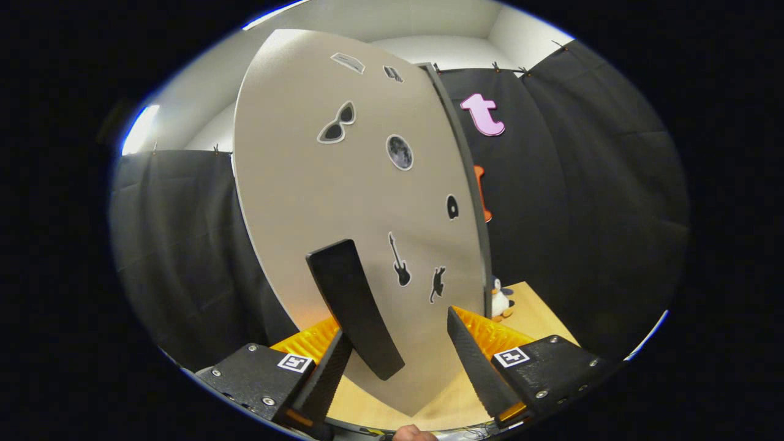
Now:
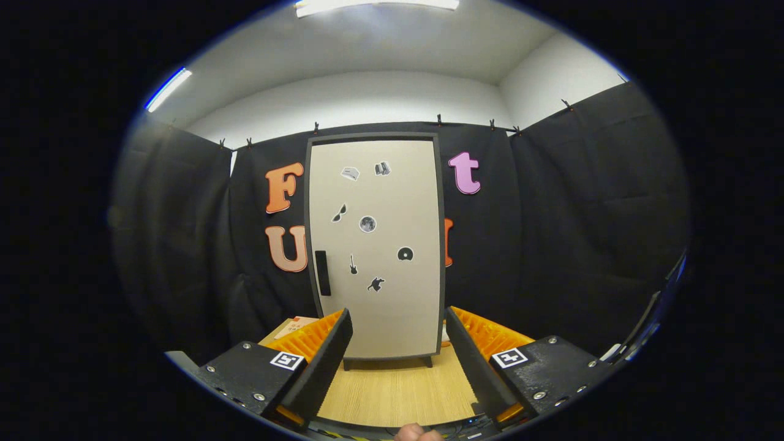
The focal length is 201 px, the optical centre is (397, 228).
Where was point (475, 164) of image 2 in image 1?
[491, 104]
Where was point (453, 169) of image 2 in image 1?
[468, 111]
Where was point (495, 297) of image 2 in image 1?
[547, 261]
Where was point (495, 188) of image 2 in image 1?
[521, 128]
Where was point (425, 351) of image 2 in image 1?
hidden
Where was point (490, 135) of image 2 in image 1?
[498, 76]
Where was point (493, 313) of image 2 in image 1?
[547, 280]
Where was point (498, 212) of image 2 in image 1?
[533, 155]
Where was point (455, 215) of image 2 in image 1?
[484, 161]
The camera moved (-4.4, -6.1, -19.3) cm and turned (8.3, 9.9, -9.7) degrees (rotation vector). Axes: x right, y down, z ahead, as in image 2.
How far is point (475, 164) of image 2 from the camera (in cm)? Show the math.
Same point in image 1: (491, 104)
Lens distortion: too large to triangulate
Depth ≈ 102.7 cm
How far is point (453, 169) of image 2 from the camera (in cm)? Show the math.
Same point in image 1: (468, 111)
Lens distortion: too large to triangulate
Depth ≈ 103.3 cm
